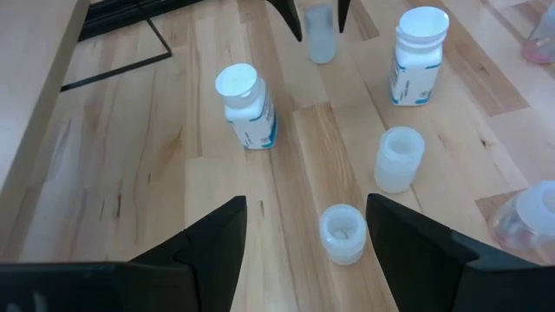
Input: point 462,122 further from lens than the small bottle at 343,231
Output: yes
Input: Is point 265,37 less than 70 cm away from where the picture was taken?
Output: yes
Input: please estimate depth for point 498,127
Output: About 26.0 cm.
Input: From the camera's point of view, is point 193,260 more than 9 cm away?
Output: no
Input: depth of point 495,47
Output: About 30.5 cm from the camera.
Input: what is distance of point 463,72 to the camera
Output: About 29.8 cm.
